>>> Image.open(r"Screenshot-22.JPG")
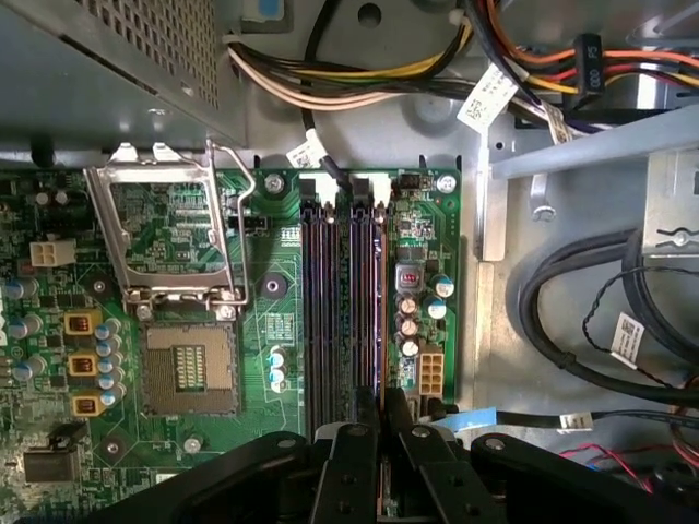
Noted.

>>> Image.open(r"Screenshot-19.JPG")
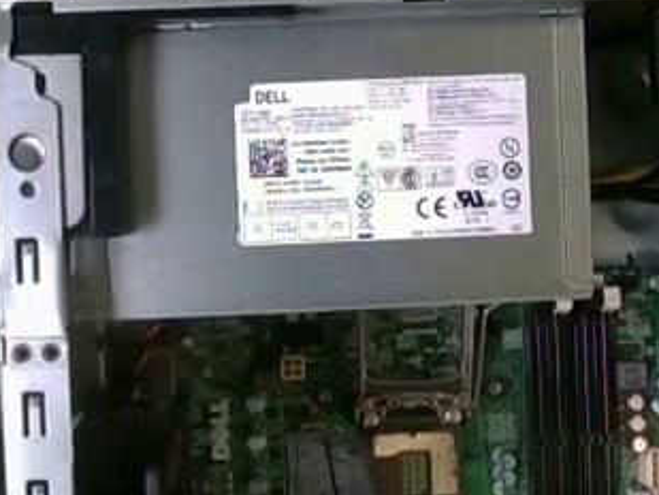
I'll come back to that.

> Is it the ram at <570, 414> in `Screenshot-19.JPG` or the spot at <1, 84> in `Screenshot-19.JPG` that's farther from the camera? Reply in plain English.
The ram at <570, 414> in `Screenshot-19.JPG` lies farther out.
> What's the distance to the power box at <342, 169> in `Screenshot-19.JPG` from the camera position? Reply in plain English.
It's 0.224 meters away.
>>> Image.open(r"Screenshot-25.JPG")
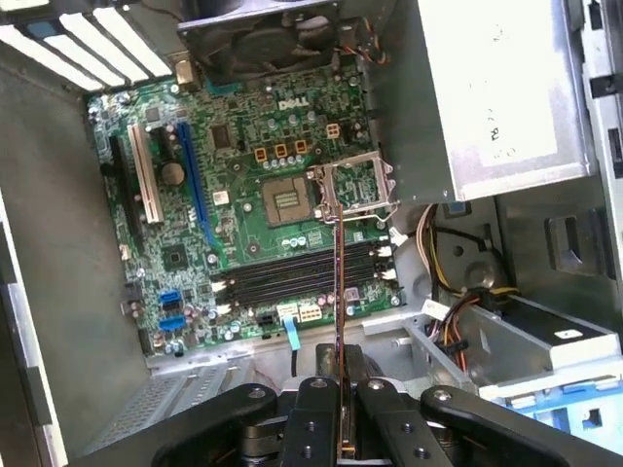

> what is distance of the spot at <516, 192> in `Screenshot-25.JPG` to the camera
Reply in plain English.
It's 0.325 meters away.
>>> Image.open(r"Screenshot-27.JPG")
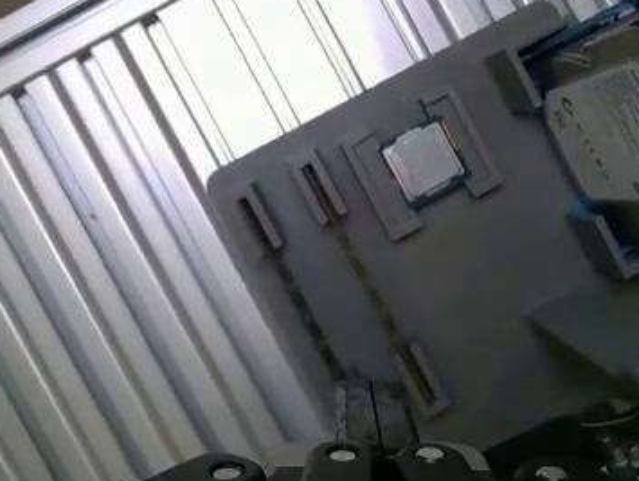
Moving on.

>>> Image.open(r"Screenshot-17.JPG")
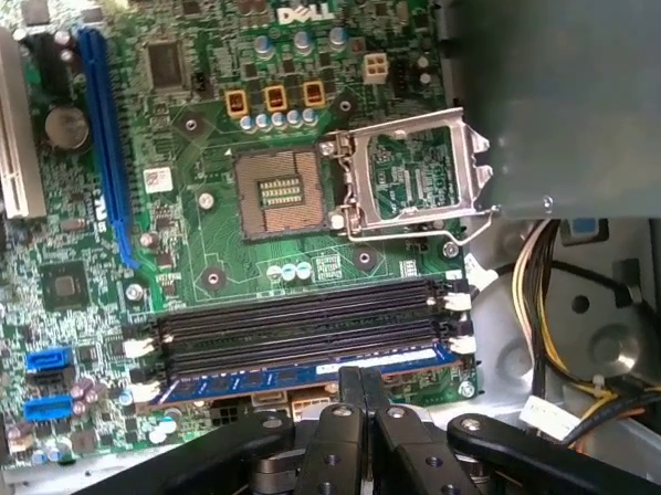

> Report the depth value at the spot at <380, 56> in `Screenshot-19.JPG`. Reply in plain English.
Looks like 0.223 meters.
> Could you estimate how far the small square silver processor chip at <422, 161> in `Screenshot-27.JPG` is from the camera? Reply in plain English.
Maybe 0.357 meters.
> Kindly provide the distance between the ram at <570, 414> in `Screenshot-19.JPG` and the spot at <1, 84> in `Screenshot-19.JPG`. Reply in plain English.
0.280 meters
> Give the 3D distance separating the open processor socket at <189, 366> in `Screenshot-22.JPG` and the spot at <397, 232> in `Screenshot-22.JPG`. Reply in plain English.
It comes to 0.108 meters.
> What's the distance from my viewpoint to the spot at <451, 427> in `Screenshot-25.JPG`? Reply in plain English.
Roughly 0.100 meters from the viewpoint.
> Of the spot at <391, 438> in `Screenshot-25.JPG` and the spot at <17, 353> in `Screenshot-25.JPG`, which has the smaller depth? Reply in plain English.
The spot at <391, 438> in `Screenshot-25.JPG` is in front.
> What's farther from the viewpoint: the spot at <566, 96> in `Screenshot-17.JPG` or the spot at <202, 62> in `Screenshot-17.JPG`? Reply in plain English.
Farther: the spot at <202, 62> in `Screenshot-17.JPG`
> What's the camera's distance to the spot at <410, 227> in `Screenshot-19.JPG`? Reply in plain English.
About 0.226 meters from the camera.
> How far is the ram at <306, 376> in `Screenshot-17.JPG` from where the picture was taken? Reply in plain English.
0.193 meters from the camera.
